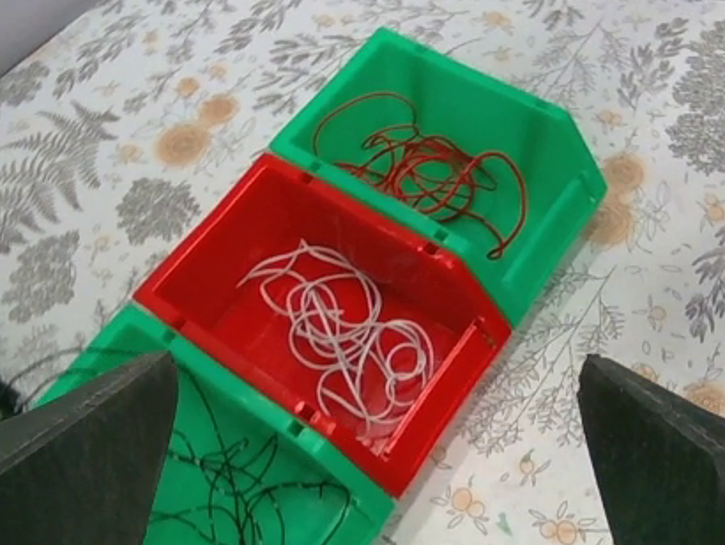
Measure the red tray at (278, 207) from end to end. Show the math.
Physical size: about 18.0 cm
Opposite edges: (211, 214), (460, 404)
Apparent size = sqrt((460 - 211)^2 + (404 - 214)^2) = 313 px
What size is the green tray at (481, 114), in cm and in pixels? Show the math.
Physical size: about 18.3 cm
Opposite edges: (338, 73), (573, 241)
Apparent size = sqrt((573 - 338)^2 + (241 - 73)^2) = 289 px
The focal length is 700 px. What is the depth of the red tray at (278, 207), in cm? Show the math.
Distance from the camera = focal length * physical size / apparent size = 700 * 18.0 / 313 = 40.3 cm
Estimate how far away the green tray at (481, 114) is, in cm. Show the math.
Distance from the camera = focal length * physical size / apparent size = 700 * 18.3 / 289 = 44.3 cm
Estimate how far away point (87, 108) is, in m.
0.554
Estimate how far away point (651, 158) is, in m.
0.494
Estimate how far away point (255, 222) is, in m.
0.431
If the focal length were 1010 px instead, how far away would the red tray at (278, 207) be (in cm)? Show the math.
Distance from the camera = focal length * physical size / apparent size = 1010 * 18.0 / 313 = 58.1 cm
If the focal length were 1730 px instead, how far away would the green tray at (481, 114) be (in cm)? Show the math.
Distance from the camera = focal length * physical size / apparent size = 1730 * 18.3 / 289 = 109.5 cm
